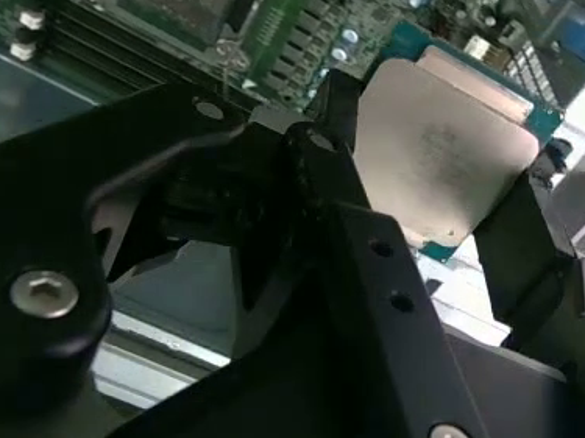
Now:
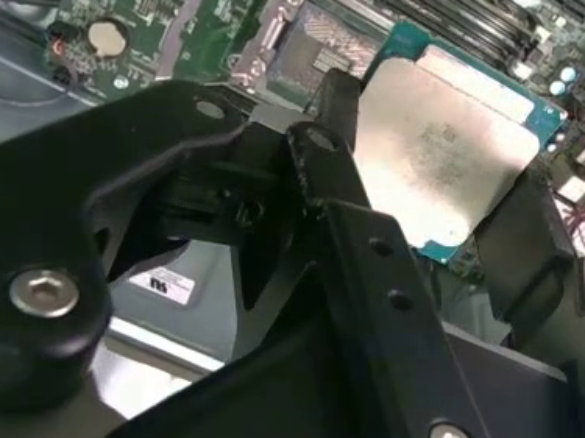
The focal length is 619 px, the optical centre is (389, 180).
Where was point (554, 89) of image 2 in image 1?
[414, 2]
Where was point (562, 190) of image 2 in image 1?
hidden
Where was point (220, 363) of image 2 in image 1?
hidden
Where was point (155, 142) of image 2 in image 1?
on the gripper
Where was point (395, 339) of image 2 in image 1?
on the gripper
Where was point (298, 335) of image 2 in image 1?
on the gripper
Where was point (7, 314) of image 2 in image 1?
on the gripper
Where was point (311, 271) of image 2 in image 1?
on the gripper
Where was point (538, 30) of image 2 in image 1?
out of view
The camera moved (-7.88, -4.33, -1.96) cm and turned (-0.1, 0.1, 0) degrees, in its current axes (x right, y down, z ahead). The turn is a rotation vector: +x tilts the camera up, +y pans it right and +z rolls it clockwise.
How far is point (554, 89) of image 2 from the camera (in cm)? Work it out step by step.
In image 1: (414, 2)
Lens distortion: small
Without the rotation = (414, 2) rotated by (0.1, -0.1, 0) degrees = (413, 1)
Shift in x = 413 - 554 = -141 px
Pixels from centre = 413 - 389 = 24 px
Depth = (focal length * move right - pixels from centre * move ahead) / shift = (619 * (-7.88) - 24 * (-1.96)) / (-141) = (-4877.72 - (-47.04)) / (-141) = -4830.68 / (-141) = 34.3 cm
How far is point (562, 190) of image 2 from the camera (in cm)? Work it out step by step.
In image 1: hidden, so can't triangulate
Depth by eye: about 35.4 cm
